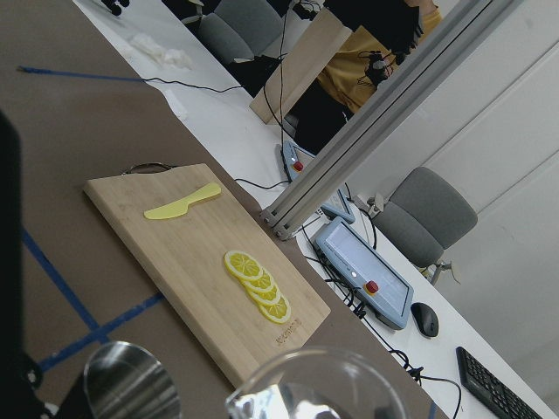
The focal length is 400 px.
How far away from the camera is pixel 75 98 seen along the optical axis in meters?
0.624

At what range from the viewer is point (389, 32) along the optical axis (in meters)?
1.144

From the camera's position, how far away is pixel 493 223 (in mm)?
2330

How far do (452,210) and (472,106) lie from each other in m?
0.630

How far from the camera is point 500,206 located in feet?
7.530

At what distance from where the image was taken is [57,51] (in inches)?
26.82

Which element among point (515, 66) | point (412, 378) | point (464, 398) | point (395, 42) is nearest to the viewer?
point (412, 378)

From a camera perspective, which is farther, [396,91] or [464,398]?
[464,398]

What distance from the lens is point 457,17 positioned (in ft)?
1.730

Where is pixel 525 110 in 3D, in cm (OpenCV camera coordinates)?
(130.1, -52.0, 214.2)

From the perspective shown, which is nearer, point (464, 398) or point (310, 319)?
point (310, 319)

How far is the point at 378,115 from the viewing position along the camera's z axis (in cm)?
59.6

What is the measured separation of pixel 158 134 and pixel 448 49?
47.4cm

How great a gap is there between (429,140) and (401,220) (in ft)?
1.910

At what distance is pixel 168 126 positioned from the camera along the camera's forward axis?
74.2cm

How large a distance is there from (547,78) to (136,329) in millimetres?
2382

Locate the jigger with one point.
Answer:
[130,384]

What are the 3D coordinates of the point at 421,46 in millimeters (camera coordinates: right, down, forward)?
(193, -222, 554)
